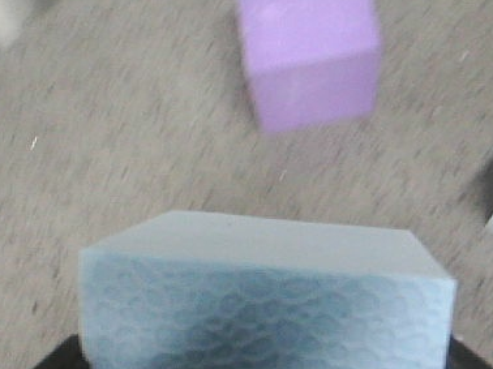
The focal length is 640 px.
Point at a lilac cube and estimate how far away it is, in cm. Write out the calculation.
Pixel: (309, 29)
Endpoints: (243, 48), (378, 22)
Size in pixels = √((378 − 243)² + (48 − 22)²) = 137 px
Actual size ≈ 6.1 cm
Distance from the camera = focal length × actual size / size in pixels = 640 × 6.1 / 137 = 28.5 cm
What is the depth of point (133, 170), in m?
0.342
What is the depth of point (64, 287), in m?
0.326
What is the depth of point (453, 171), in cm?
32.1
